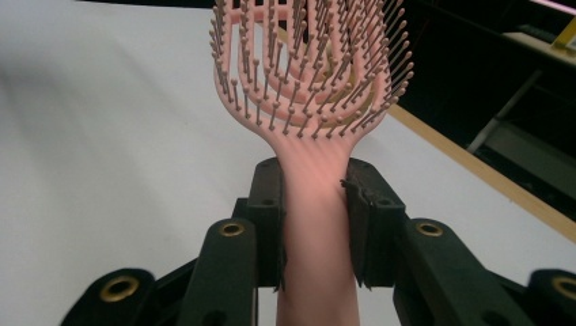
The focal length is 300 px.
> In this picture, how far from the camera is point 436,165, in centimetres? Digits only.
36.9
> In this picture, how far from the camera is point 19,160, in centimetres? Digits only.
21.6
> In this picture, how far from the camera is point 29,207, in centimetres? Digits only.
19.2
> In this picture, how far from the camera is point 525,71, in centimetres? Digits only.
128.2
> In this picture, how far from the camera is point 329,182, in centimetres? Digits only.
9.1
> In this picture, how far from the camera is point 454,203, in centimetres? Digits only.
31.8
